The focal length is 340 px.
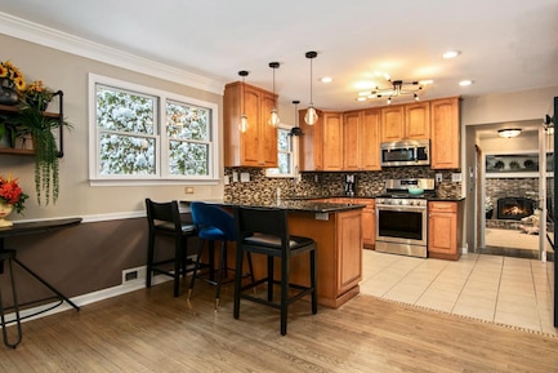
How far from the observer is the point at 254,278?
353 cm

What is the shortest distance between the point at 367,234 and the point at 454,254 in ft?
4.21

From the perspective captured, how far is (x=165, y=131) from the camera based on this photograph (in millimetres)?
3833

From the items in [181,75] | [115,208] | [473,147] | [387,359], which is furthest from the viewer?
[473,147]

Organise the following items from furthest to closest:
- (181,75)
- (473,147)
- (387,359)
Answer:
1. (473,147)
2. (181,75)
3. (387,359)

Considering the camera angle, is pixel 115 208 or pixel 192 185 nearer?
pixel 115 208

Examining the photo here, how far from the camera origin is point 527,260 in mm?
5132

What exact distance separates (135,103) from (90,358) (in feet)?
8.32

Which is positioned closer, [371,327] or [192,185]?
[371,327]

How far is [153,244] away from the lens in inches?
142

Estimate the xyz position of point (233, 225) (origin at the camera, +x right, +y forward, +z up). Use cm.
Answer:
(-40, 288, -33)

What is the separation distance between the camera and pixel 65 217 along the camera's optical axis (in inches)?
115

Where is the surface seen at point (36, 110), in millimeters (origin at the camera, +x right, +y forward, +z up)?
(-1984, 2614, 621)

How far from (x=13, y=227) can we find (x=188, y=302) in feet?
5.16

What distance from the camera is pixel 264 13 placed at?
2.68 m

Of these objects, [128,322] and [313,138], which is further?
[313,138]

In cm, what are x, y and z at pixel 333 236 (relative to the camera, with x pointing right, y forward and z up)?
(47, 310, -45)

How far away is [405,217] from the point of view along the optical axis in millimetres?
5456

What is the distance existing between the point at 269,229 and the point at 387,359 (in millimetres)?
1156

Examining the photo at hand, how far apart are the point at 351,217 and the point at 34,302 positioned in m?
2.91

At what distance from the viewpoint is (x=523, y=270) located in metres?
4.56

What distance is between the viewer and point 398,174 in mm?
6210

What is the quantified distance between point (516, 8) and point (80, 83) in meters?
3.73
